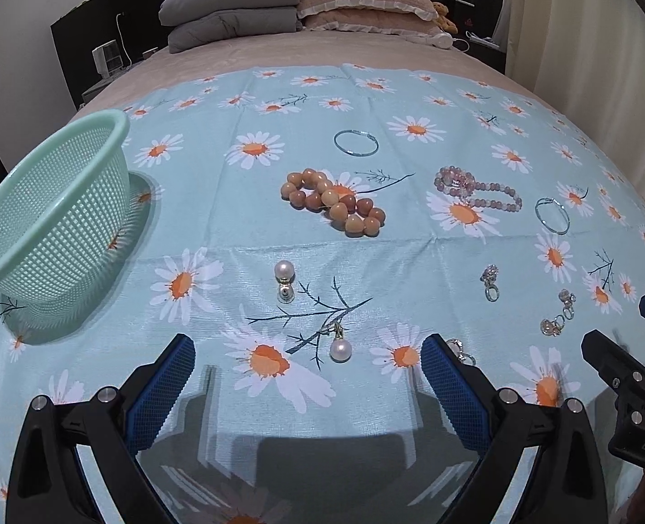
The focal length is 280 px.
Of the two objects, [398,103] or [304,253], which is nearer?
[304,253]

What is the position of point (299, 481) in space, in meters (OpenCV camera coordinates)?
(-0.009, 0.102, 0.100)

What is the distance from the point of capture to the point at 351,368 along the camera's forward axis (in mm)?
138

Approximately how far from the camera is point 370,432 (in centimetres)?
11.7

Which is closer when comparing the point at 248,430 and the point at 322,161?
the point at 248,430

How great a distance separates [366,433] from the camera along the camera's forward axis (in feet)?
0.383

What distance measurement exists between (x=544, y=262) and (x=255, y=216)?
0.240 metres

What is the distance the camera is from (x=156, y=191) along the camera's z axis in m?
0.219

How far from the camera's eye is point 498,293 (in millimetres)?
165

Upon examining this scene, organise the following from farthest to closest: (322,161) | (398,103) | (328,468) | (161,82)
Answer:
1. (161,82)
2. (398,103)
3. (322,161)
4. (328,468)

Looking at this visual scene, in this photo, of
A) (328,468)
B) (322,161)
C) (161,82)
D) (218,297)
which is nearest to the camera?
(328,468)

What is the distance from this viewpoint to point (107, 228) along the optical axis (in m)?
0.162

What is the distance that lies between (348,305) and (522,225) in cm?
18.0

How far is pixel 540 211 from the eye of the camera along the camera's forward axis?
0.216 metres

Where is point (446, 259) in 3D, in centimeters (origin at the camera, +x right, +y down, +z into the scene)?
(8.6, -0.1, 17.9)

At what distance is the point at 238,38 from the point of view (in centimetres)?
90.2

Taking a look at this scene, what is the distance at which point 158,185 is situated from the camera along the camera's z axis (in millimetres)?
226

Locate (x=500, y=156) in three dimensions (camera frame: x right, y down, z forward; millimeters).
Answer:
(217, -126, 270)

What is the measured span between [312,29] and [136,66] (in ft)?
2.623

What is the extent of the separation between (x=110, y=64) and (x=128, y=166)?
1527mm

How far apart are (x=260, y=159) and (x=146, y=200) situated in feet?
0.368

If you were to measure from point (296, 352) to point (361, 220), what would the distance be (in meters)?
0.094

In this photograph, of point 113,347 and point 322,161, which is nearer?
point 113,347
